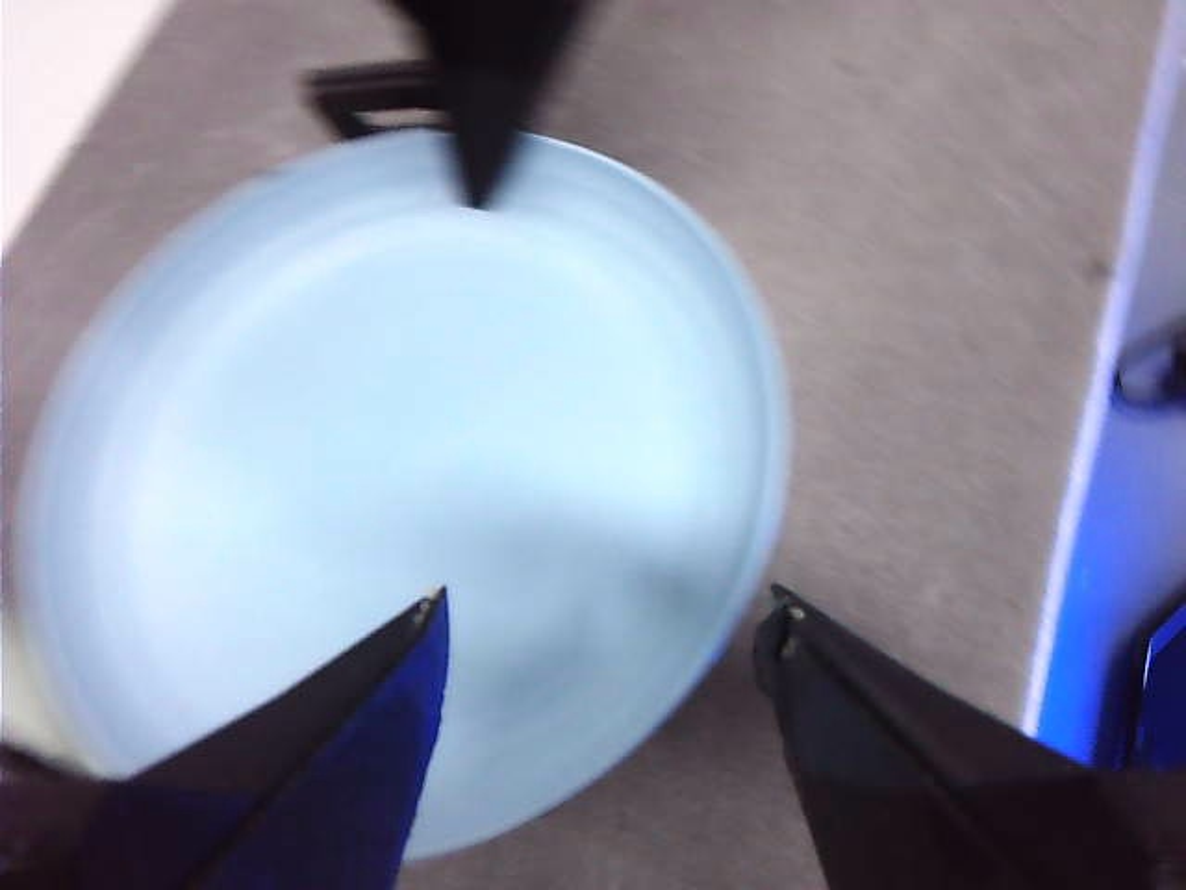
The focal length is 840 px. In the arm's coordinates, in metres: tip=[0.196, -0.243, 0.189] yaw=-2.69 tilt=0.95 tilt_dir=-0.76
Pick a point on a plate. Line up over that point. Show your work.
Plate: pixel (410, 466)
Spot straight below the gripper: (850, 768)
Gap right in the picture ≈ -0.090 m
Gap up in the picture ≈ 0.073 m
Picture right, in the arm's axes = (cos(yaw), sin(yaw)) = (cos(-2.69), sin(-2.69)) = (-0.900, -0.436)
Picture up, in the arm's axes = (-sin(yaw), cos(yaw)) = (0.436, -0.900)
Move = gap right · picture right + gap up · picture up = -0.090 · (-0.900, -0.436) + 0.073 · (0.436, -0.900) = (0.113, -0.026) m
New position = tip + move = (0.196, -0.243) + (0.113, -0.026) = (0.309, -0.269) m
Length of the move = √(0.113² + (-0.026)²) = 0.116 m
Lined up to begin with (within 0.02 m)? 0.116 ≥ 0.02, so no
